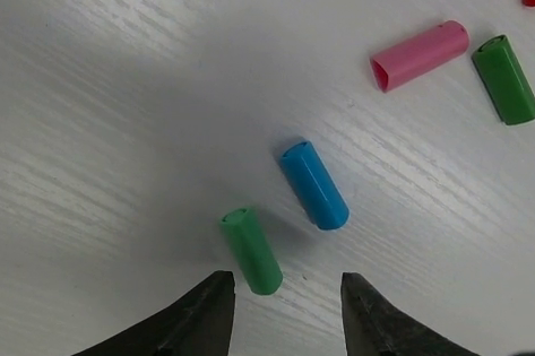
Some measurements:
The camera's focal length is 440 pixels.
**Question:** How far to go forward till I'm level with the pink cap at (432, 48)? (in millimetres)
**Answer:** ~53 millimetres

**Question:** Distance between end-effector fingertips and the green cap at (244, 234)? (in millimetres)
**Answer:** ~21 millimetres

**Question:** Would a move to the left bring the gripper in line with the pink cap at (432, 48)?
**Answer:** no

